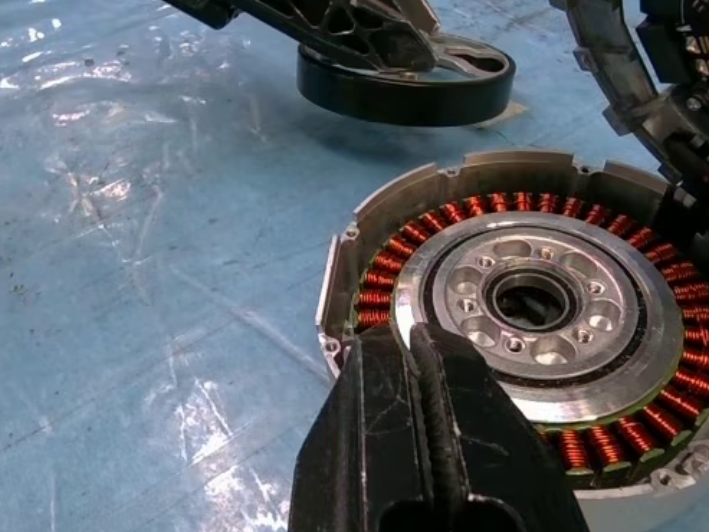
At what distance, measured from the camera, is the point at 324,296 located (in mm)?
124

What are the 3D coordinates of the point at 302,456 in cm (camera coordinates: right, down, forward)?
(-0.6, 2.4, 6.9)

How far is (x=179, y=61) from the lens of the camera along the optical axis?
29.7 centimetres

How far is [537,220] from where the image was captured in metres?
0.142

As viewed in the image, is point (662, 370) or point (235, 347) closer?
point (662, 370)

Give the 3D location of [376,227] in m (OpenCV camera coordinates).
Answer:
(0.005, -0.009, 0.144)

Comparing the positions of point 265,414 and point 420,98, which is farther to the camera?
point 420,98

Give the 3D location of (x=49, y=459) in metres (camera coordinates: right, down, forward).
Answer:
(-0.077, 0.049, 0.138)

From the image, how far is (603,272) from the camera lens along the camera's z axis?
12.8cm

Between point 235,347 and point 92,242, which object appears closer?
point 235,347

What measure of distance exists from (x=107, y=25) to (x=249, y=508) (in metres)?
0.323

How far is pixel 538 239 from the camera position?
0.447ft

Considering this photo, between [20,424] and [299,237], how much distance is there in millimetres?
98

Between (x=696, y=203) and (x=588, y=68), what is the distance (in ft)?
0.128

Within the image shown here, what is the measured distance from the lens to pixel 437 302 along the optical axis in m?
0.126

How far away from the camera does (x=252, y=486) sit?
130mm

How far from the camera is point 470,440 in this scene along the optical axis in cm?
6.5

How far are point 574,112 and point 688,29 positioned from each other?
12.2 cm

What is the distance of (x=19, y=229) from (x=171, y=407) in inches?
4.28

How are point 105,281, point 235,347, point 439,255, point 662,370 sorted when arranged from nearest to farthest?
point 662,370
point 439,255
point 235,347
point 105,281

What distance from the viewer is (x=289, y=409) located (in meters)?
0.145

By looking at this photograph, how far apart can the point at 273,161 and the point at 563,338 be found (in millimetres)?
141

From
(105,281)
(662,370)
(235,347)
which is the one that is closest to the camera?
(662,370)
